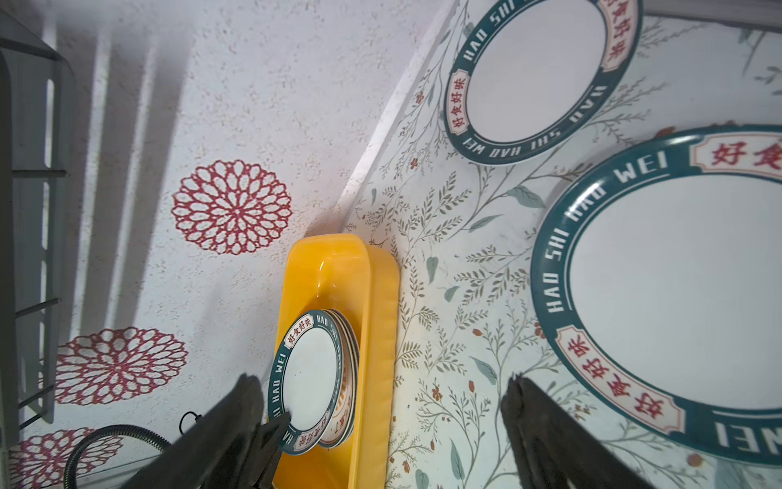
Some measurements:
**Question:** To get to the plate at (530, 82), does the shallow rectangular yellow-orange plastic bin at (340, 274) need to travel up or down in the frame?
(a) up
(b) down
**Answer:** (a) up

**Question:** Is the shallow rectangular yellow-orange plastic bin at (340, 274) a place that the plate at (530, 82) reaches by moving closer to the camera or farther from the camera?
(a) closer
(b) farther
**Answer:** (b) farther

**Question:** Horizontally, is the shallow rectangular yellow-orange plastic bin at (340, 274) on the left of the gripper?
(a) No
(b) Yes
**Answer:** (b) Yes

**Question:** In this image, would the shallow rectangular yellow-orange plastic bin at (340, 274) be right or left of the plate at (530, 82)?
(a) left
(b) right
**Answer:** (a) left

